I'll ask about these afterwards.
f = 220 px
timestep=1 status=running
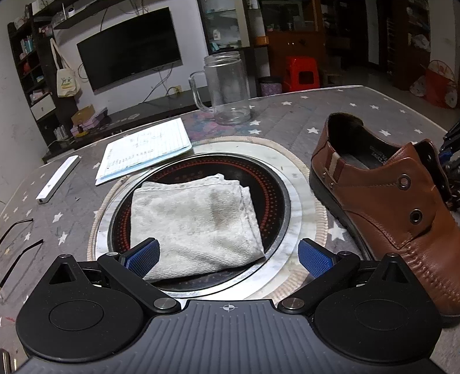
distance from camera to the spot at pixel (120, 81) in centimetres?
about 184.2 centimeters
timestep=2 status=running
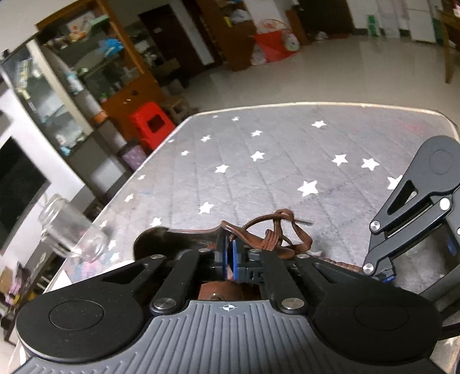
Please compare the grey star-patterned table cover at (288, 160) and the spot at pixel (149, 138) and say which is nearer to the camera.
the grey star-patterned table cover at (288, 160)
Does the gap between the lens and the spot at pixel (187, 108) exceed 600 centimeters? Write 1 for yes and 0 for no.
0
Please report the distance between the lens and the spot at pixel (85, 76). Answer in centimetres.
about 173.8 centimeters
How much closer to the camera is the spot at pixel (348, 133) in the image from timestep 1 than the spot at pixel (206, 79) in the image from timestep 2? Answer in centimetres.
365.2 centimeters
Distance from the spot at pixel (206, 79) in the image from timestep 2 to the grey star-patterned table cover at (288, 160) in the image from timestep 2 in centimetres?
about 413.2 centimeters
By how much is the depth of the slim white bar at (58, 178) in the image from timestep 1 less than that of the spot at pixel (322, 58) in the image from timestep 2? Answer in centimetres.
219.0 centimeters
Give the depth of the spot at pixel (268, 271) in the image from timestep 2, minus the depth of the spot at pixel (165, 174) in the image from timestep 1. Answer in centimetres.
-24.0 centimeters
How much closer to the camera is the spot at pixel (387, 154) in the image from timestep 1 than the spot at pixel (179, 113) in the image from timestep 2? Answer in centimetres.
224.9 centimeters
